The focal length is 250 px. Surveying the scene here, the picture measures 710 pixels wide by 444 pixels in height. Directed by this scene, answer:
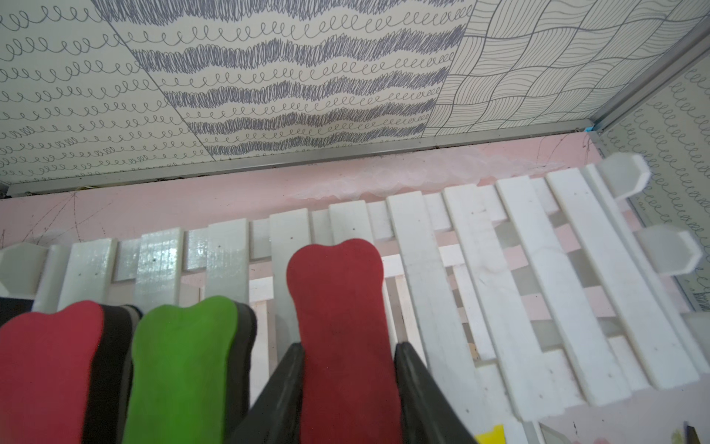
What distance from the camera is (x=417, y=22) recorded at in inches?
12.14

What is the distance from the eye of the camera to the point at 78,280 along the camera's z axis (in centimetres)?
11.4

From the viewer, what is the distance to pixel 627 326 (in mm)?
112

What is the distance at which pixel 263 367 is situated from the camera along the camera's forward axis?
233mm

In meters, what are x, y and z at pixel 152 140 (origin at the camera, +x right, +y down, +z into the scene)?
(-0.331, -0.119, 0.416)

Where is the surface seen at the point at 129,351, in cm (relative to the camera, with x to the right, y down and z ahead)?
(-8.7, 5.0, 9.8)

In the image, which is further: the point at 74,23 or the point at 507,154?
the point at 507,154

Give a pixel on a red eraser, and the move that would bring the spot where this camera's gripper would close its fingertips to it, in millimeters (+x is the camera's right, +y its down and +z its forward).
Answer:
[337,293], offset (-5, -24, -3)

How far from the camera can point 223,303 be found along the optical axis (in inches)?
3.65

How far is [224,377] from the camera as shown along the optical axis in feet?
0.27

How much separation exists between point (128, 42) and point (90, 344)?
341 mm

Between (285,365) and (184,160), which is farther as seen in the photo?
(184,160)

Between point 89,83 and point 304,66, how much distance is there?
0.27 metres

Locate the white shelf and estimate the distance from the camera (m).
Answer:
(479, 250), 0.123 m

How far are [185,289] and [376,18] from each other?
1.081 feet

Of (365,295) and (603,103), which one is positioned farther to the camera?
(603,103)

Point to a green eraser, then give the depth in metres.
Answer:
(183, 357), 0.085 metres

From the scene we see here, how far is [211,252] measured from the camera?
0.393 ft

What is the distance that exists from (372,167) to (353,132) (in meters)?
0.07

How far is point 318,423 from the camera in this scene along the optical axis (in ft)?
0.26
